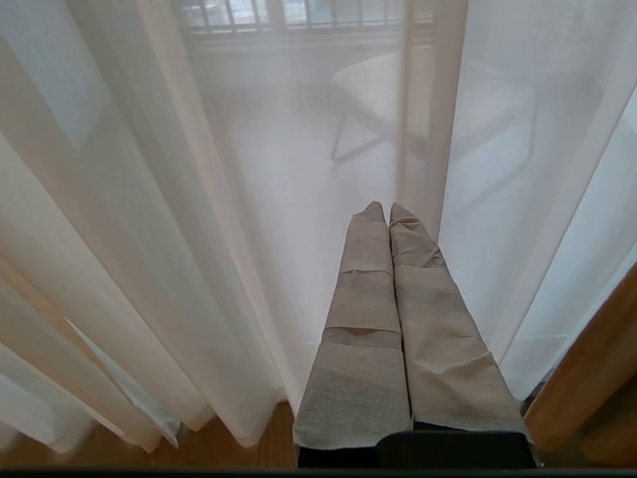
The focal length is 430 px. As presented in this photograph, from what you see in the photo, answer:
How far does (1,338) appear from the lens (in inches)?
26.91

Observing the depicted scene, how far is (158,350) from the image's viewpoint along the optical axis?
0.848 metres

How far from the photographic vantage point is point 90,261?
0.658 meters

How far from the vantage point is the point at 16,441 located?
3.853ft

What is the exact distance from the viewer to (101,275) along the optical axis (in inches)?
26.90
